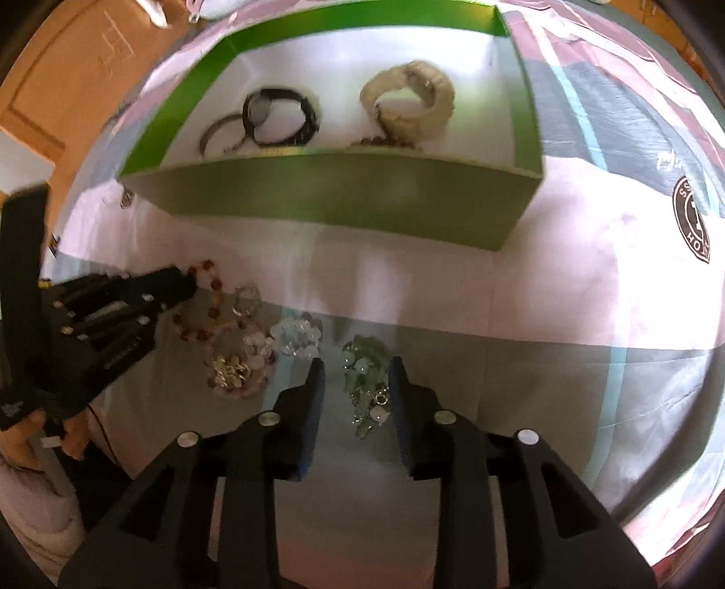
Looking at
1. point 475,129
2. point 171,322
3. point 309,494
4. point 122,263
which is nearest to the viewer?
point 309,494

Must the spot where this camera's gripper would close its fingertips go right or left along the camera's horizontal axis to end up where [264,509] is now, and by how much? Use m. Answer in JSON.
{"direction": "left", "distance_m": 0.020}

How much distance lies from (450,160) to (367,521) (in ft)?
0.62

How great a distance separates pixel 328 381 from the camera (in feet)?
0.49

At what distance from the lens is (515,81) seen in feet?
0.33

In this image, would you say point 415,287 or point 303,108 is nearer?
point 415,287

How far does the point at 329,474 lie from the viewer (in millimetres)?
138

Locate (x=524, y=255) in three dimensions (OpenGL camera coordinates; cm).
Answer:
(9.6, 2.3, -13.9)

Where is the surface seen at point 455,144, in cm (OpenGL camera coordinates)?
(6.6, 10.3, -16.2)

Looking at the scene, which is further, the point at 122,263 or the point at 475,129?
the point at 122,263

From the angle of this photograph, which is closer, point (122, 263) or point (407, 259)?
point (407, 259)

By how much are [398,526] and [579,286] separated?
0.584 feet

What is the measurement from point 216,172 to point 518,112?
6.37 inches

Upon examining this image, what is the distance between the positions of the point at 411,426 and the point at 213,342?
0.497ft

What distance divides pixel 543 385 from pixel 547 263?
0.229ft

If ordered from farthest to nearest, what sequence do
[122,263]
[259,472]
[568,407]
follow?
[122,263]
[568,407]
[259,472]

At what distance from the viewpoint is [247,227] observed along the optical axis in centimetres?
18.5

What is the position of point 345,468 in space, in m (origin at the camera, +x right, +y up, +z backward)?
(-0.007, -0.098, -0.137)

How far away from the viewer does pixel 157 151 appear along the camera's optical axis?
0.574 feet

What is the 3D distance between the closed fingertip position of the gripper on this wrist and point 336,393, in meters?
0.03

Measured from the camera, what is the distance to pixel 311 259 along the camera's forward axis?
16.8 cm

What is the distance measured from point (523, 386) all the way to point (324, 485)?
126 millimetres

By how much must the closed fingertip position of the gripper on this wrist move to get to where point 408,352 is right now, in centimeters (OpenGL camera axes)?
(2.5, 0.6, -1.5)

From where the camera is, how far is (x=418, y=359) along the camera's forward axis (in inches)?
5.60

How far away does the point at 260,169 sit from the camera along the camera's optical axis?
0.12 m

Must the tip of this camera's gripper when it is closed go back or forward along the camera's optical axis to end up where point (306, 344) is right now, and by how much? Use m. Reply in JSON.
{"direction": "forward", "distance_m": 0.028}

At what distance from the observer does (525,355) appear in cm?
12.9
